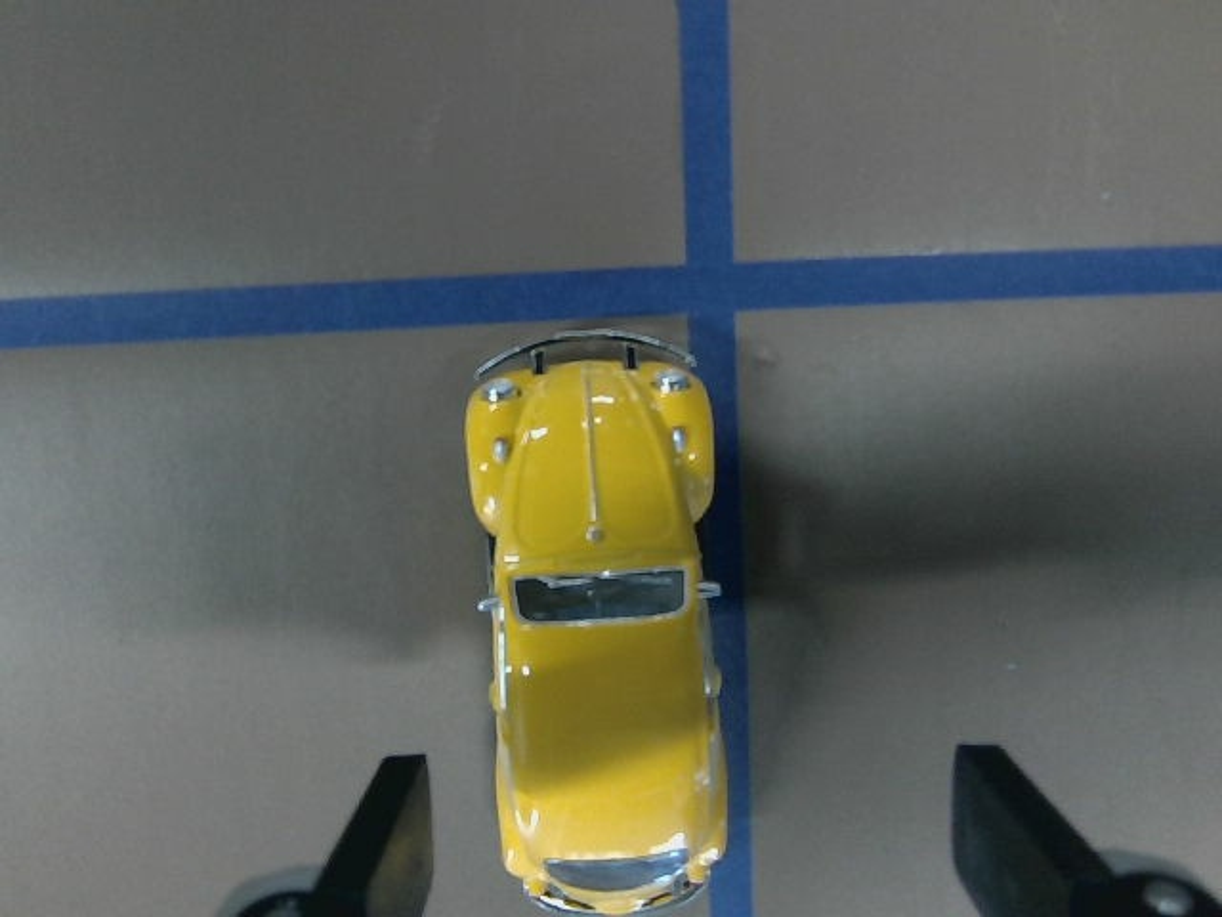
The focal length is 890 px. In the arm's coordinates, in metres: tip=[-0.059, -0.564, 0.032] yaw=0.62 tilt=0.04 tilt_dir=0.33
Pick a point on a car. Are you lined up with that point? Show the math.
Car: pixel (587, 444)
Where the gripper would land: (684, 777)
Offset right in the image ≈ -0.016 m
Offset up in the image ≈ 0.060 m
Image right, in the arm's axes = (cos(yaw), sin(yaw)) = (cos(0.62), sin(0.62)) = (0.814, 0.581)
Image up, in the arm's axes = (-sin(yaw), cos(yaw)) = (-0.581, 0.814)
Move = offset right × image right + offset up × image up = -0.016 × (0.814, 0.581) + 0.060 × (-0.581, 0.814) = (-0.048, 0.040) m
New position = tip + move = (-0.059, -0.564) + (-0.048, 0.040) = (-0.107, -0.524) m
Distance to move = √((-0.048)² + 0.040²) = 0.062 m
Lined up (within 0.02 m)? 0.062 ≥ 0.02, so no
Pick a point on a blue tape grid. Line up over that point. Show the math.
Blue tape grid: pixel (715, 287)
Where the gripper would land: (684, 777)
Offset right in the image ≈ 0.011 m
Offset up in the image ≈ 0.090 m
Image right, in the arm's axes = (cos(yaw), sin(yaw)) = (cos(0.62), sin(0.62)) = (0.814, 0.581)
Image up, in the arm's axes = (-sin(yaw), cos(yaw)) = (-0.581, 0.814)
Move = offset right × image right + offset up × image up = 0.011 × (0.814, 0.581) + 0.090 × (-0.581, 0.814) = (-0.043, 0.080) m
New position = tip + move = (-0.059, -0.564) + (-0.043, 0.080) = (-0.102, -0.484) m
Distance to move = √((-0.043)² + 0.080²) = 0.091 m
Already lined up (within 0.02 m)? 0.091 ≥ 0.02, so no
